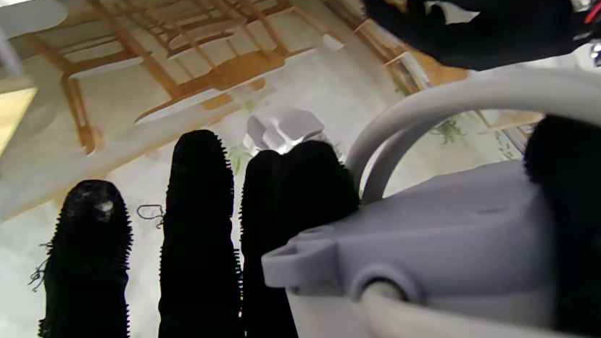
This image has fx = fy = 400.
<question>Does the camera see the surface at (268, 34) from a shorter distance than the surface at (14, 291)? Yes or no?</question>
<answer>no</answer>
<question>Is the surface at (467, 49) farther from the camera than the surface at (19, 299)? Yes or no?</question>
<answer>no</answer>
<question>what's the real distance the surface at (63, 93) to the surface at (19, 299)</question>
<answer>I'd say 318 mm.</answer>
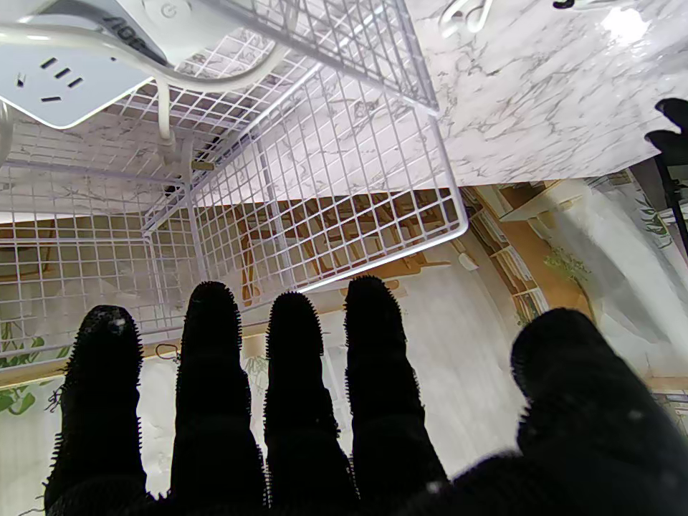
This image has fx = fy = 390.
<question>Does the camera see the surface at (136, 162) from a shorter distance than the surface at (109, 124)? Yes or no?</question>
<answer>no</answer>
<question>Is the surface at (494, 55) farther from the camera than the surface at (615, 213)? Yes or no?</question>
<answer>no</answer>
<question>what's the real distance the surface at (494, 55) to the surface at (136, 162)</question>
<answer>I'd say 333 mm.</answer>
